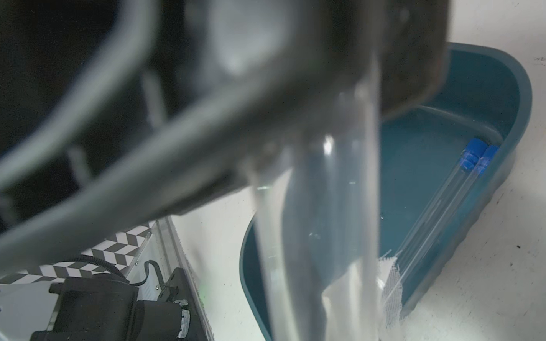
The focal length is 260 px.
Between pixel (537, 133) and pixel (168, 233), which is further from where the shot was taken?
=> Pixel (168, 233).
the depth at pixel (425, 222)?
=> 7.5 inches.
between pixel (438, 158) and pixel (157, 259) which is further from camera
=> Pixel (157, 259).
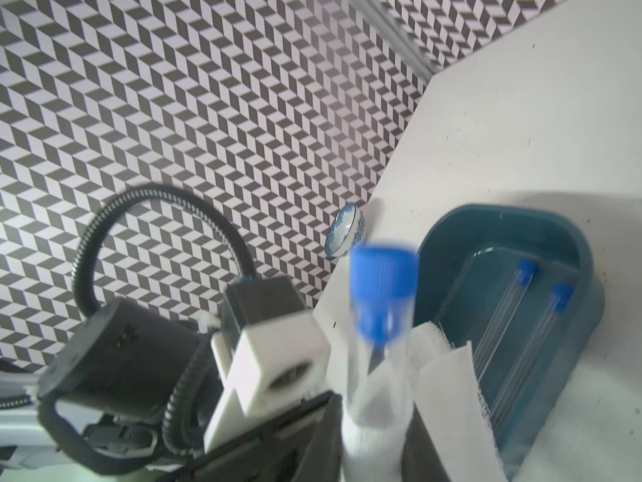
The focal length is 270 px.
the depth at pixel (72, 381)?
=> 5.8 inches.
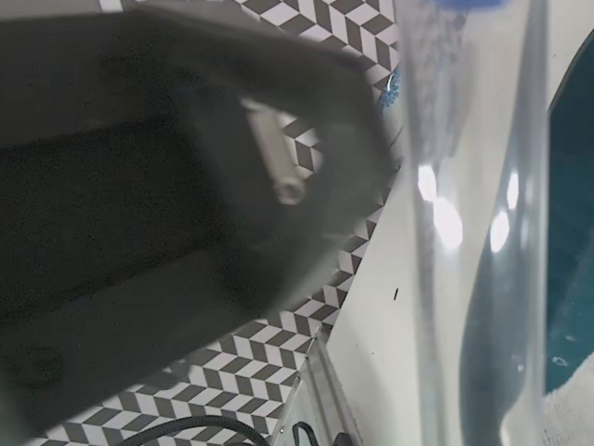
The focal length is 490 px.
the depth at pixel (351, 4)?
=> 23.2 inches.
